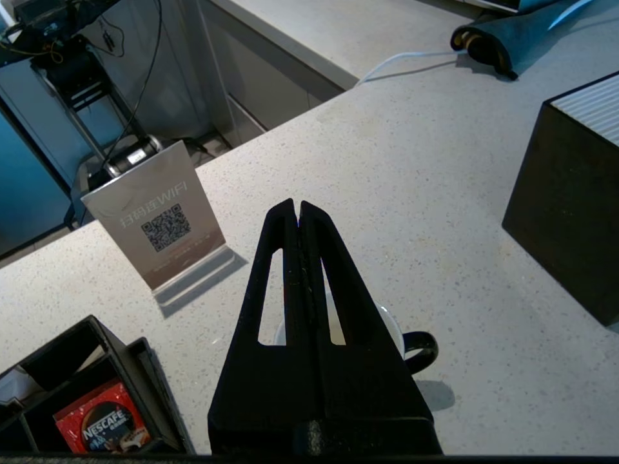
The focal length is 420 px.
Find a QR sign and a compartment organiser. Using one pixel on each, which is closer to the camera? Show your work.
QR sign: pixel (157, 223), depth ≈ 41.3 cm
Compartment organiser: pixel (60, 387), depth ≈ 33.1 cm
Depths: 33.1 < 41.3
Answer: compartment organiser
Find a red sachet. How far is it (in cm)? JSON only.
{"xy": [102, 426], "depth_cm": 34.1}
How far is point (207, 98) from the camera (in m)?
1.673
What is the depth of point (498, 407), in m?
0.338
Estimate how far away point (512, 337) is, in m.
0.368
